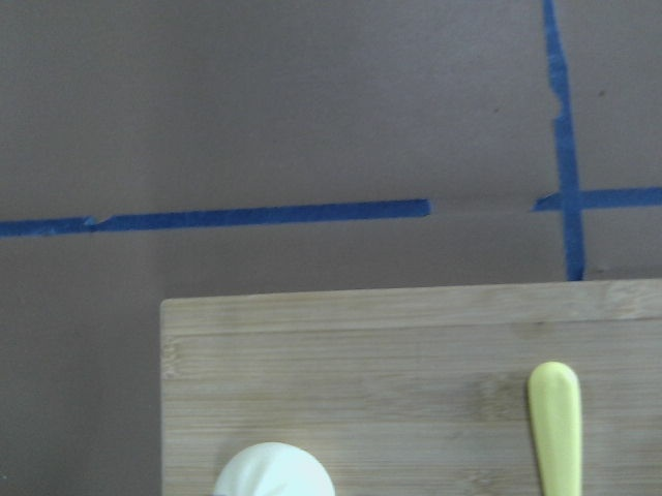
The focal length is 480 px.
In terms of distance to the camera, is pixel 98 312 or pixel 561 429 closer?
pixel 561 429

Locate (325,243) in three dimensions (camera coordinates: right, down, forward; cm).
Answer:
(-0.4, -0.2, 26.7)

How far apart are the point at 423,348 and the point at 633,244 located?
0.400ft

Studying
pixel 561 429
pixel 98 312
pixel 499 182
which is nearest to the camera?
pixel 561 429

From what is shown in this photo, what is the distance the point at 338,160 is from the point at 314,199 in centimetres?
2.6

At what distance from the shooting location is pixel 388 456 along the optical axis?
0.772ft

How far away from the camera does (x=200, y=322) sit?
0.255m

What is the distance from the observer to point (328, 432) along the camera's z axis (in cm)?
24.0

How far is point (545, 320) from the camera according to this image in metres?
0.233

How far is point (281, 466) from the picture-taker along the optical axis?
21.8 cm

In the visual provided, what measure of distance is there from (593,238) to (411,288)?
0.326 feet

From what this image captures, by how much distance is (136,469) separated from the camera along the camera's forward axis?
26.8 cm

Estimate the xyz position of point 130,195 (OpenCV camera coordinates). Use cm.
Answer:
(-12.0, -3.0, 28.4)

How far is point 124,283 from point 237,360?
0.283ft

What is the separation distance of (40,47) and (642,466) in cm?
40.7

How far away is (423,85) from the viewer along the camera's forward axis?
26.8 cm

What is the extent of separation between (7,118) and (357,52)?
22.1 centimetres

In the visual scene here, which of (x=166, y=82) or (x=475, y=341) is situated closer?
(x=475, y=341)

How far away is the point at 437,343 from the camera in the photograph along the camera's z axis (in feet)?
0.781

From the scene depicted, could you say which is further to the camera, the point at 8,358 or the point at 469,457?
the point at 8,358

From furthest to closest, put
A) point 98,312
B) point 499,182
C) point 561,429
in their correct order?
point 98,312 → point 499,182 → point 561,429

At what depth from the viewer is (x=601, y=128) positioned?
0.833 ft

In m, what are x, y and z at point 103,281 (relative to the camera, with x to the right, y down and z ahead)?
(-0.134, 0.021, 0.281)
